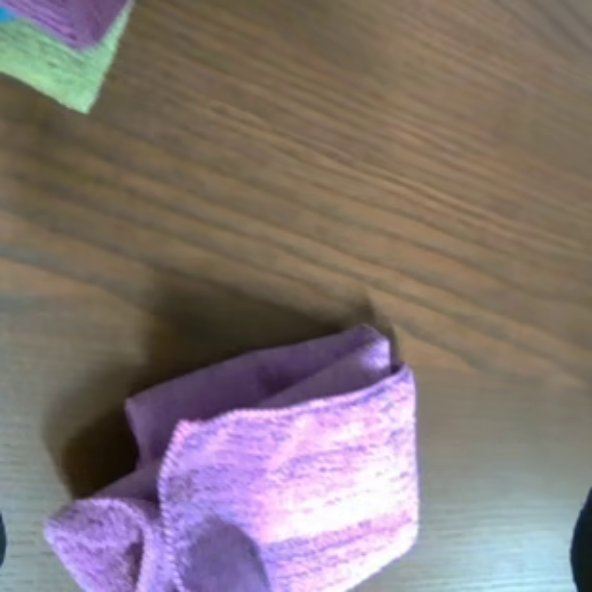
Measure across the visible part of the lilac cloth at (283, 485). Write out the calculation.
True span: about 15.9 cm
Opposite edges: (64, 564), (413, 439)
Span in the image = sqrt((413 - 64)^2 + (564 - 439)^2) = 371 px
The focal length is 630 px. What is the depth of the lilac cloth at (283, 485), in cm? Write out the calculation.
Distance from the camera = focal length * true span / span in the image = 630 * 15.9 / 371 = 27.0 cm
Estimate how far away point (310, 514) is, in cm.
26.1
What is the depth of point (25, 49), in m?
0.197
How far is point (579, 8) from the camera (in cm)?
36.0
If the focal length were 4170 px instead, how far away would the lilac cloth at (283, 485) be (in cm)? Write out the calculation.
Distance from the camera = focal length * true span / span in the image = 4170 * 15.9 / 371 = 178.7 cm
